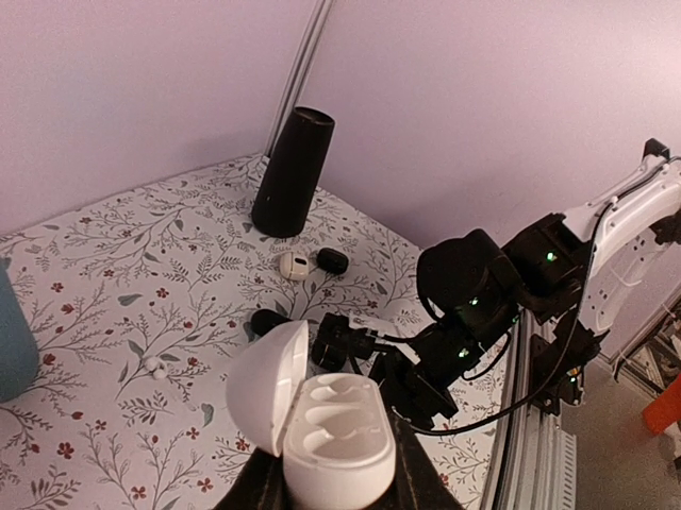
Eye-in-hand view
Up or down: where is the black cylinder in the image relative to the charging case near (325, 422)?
up
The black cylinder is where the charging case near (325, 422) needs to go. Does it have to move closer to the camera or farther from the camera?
farther
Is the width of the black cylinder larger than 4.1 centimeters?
yes
